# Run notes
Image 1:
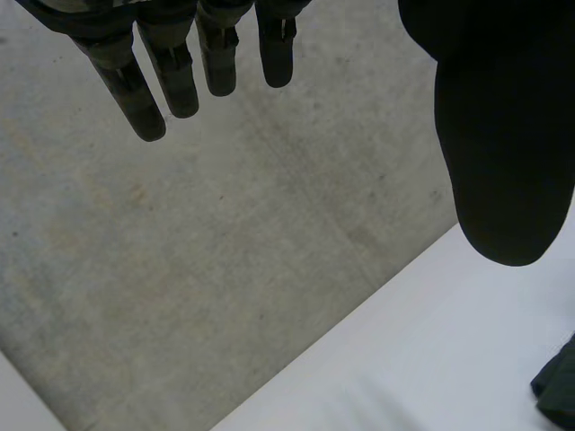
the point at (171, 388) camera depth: 24 inches.
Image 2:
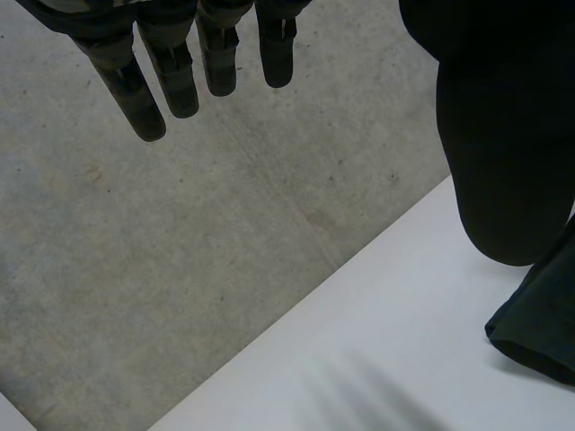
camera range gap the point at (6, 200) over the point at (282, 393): 5 inches.
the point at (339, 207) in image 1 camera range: 27 inches.
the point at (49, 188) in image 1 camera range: 23 inches.
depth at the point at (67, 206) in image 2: 24 inches.
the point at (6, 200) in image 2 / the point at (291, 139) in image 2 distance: 20 inches.
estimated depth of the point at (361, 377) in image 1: 19 inches.
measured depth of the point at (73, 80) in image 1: 24 inches.
